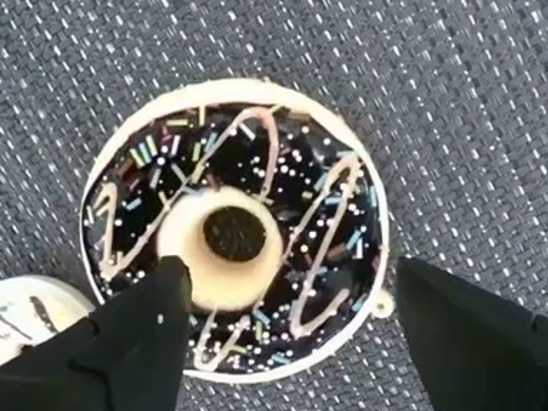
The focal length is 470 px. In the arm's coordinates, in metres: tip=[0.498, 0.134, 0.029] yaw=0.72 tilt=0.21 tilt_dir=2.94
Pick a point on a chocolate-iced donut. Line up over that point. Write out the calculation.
Chocolate-iced donut: at (231, 244)
Spot straight below the gripper: (295, 275)
Error right in the picture ≈ -0.017 m
Error up in the picture ≈ 0.004 m
Picture right, in the arm's axes = (cos(yaw), sin(yaw)) = (cos(0.72), sin(0.72)) = (0.752, 0.659)
Picture up, in the arm's axes = (-sin(yaw), cos(yaw)) = (-0.659, 0.752)
Move = error right × picture right + error up × picture up = -0.017 × (0.752, 0.659) + 0.004 × (-0.659, 0.752) = (-0.015, -0.008) m
New position = tip + move = (0.498, 0.134) + (-0.015, -0.008) = (0.483, 0.126) m
Distance to move = √((-0.015)² + (-0.008)²) = 0.017 m
Lined up before the move (within 0.02 m)? 0.017 < 0.02, so yes
